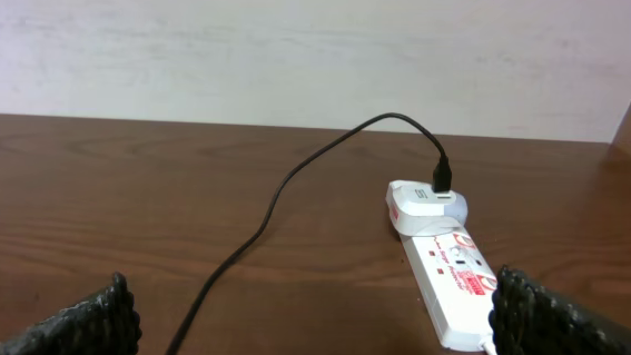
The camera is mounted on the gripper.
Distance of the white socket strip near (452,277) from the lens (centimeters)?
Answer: about 30.1 centimeters
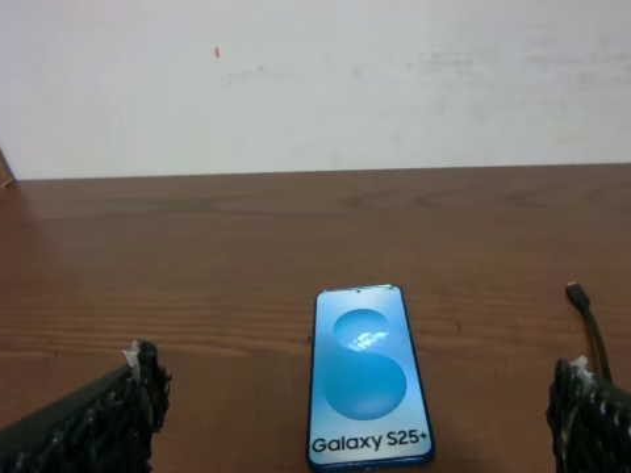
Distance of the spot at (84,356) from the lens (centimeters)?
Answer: about 35.3 centimeters
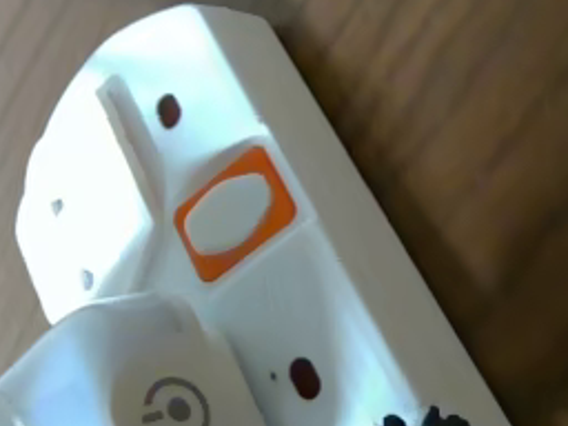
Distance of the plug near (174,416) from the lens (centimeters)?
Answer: about 9.8 centimeters
